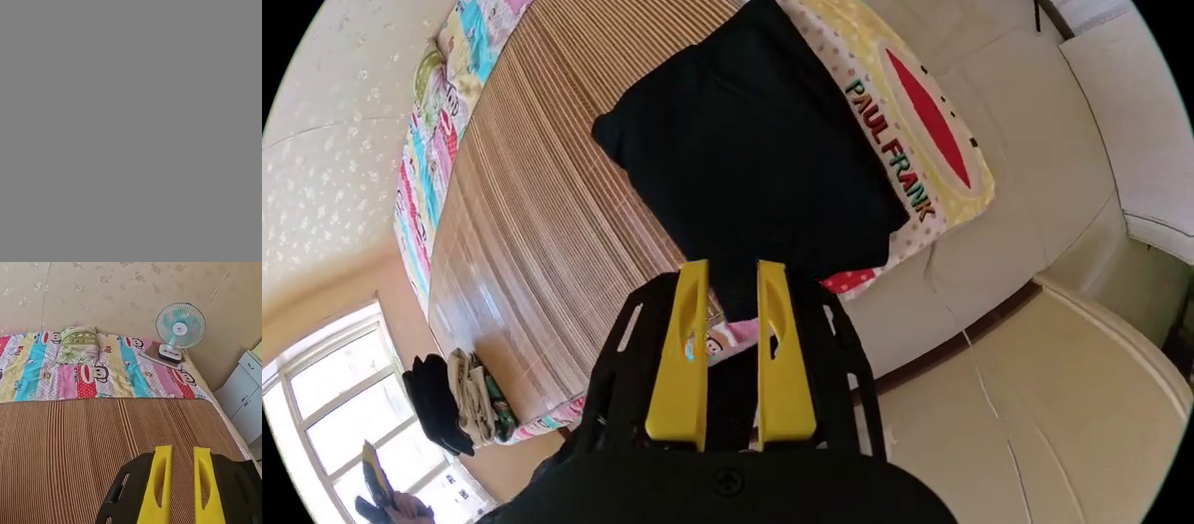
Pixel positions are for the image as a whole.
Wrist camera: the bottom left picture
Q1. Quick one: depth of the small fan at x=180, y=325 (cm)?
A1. 115.3 centimetres

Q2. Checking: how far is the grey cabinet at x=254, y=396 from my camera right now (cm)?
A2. 153.0 centimetres

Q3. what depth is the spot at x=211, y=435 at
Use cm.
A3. 80.9 centimetres

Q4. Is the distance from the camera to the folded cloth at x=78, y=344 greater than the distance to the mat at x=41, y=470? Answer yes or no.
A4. Yes

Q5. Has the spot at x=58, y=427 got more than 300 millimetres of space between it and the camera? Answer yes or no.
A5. Yes

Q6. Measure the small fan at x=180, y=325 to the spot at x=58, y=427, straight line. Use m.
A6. 0.962 metres

